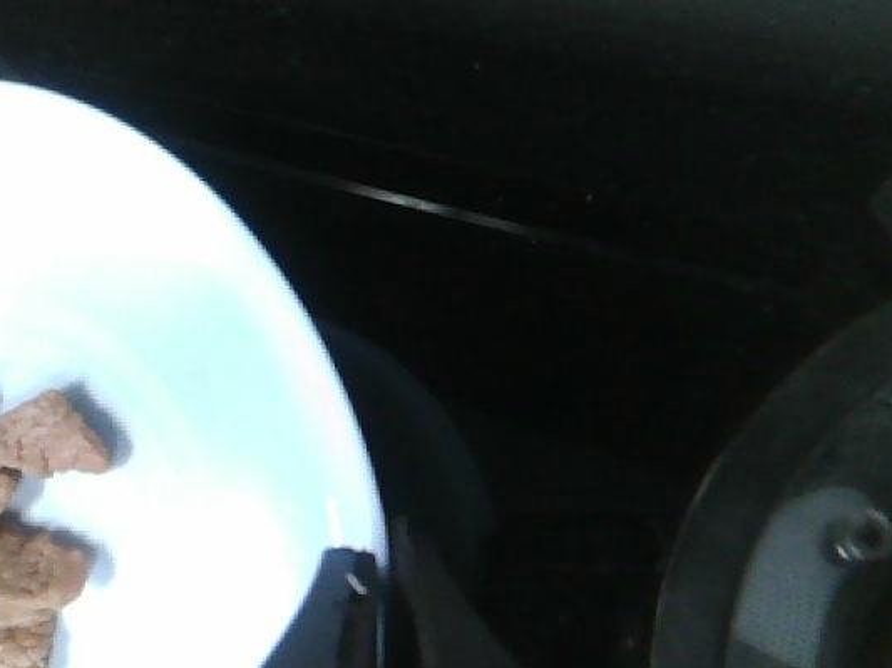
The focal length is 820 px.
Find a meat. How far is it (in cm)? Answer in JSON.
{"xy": [42, 439], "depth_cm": 14.6}
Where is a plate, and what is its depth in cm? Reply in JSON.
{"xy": [46, 251], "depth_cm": 14.3}
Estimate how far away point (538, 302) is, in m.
0.180
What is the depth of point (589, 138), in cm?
18.5
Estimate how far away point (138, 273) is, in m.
0.134
